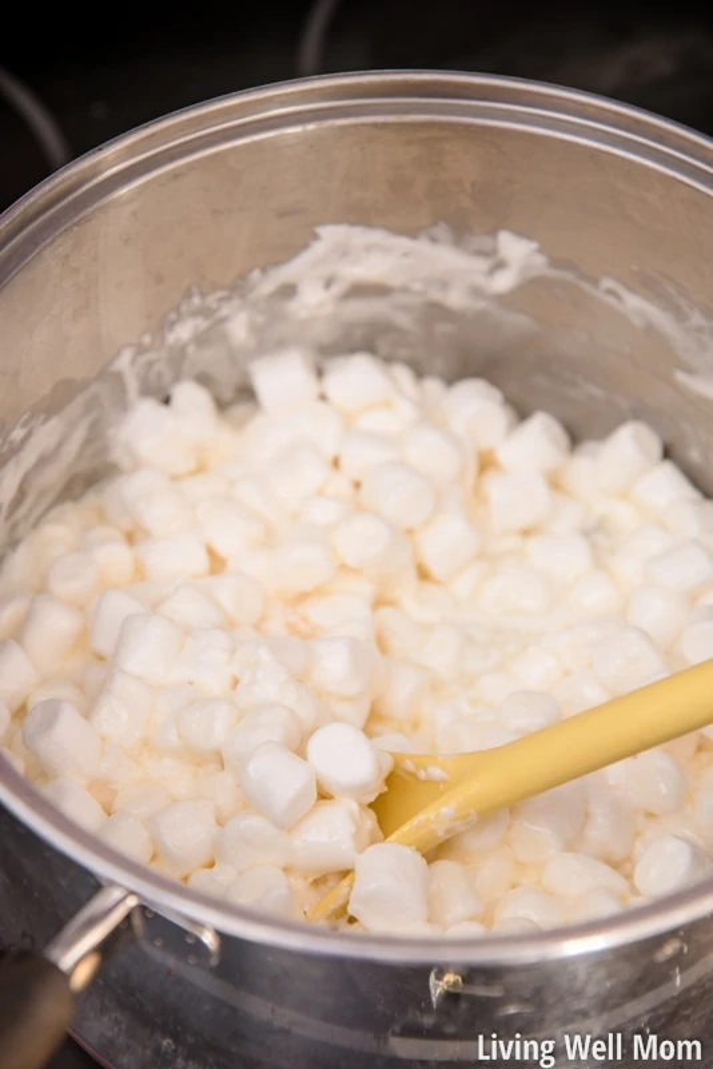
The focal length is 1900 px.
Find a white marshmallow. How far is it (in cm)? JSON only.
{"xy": [331, 837], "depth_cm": 30.8}
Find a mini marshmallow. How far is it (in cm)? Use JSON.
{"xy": [279, 785], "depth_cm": 30.8}
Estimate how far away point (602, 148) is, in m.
0.342
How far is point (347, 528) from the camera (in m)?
0.356
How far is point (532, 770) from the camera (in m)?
0.304
